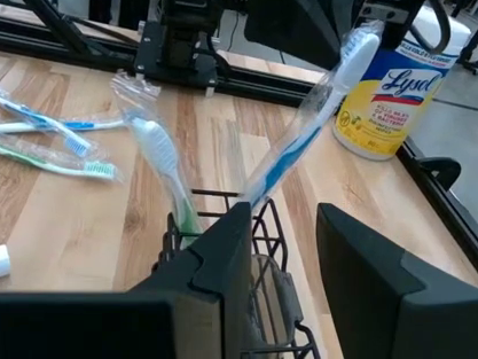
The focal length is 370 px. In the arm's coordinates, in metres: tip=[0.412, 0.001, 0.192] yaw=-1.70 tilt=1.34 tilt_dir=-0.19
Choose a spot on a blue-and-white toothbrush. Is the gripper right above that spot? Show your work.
Blue-and-white toothbrush: at (79, 146)
Spot straight below the gripper: below the picture
Offset right in the picture ≈ -0.152 m
Offset up in the picture ≈ 0.264 m
Picture right, in the arm's axes = (cos(yaw), sin(yaw)) = (cos(-1.70), sin(-1.70)) = (-0.129, -0.992)
Picture up, in the arm's axes = (-sin(yaw), cos(yaw)) = (0.992, -0.129)
Move = offset right × picture right + offset up × picture up = -0.152 × (-0.129, -0.992) + 0.264 × (0.992, -0.129) = (0.281, 0.117) m
Goal = tip + move = (0.412, 0.001) + (0.281, 0.117) = (0.693, 0.118) m
Length of the move = √(0.281² + 0.117²) = 0.304 m
Lined up (within 0.02 m)? 0.304 ≥ 0.02, so no
